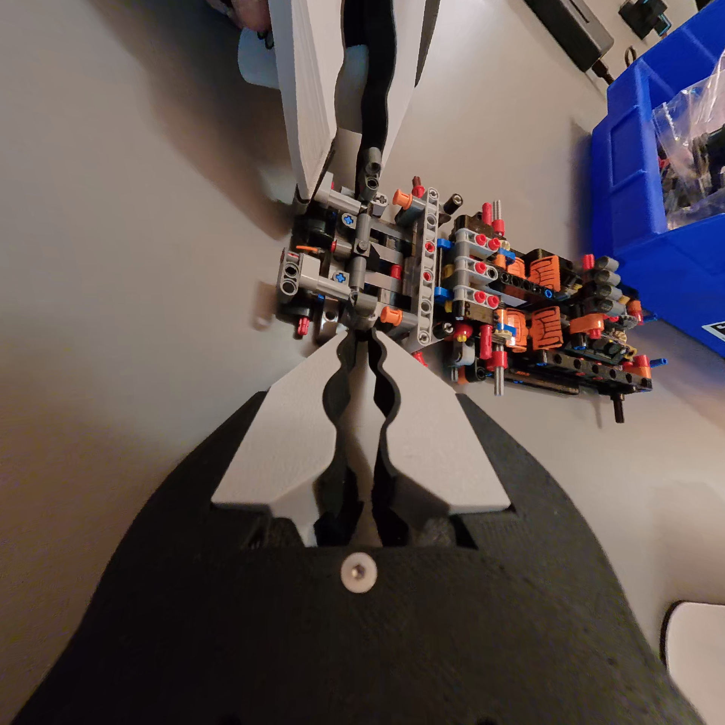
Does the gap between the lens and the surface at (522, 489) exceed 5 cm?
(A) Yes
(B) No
(A)
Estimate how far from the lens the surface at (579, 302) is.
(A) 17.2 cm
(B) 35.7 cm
(A)
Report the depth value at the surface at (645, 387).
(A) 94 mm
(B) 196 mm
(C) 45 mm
(B)
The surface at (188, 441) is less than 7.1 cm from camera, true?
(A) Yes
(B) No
(B)
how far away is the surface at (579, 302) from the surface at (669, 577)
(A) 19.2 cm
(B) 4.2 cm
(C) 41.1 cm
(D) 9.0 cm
(A)
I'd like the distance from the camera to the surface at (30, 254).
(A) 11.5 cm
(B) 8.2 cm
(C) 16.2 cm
(A)
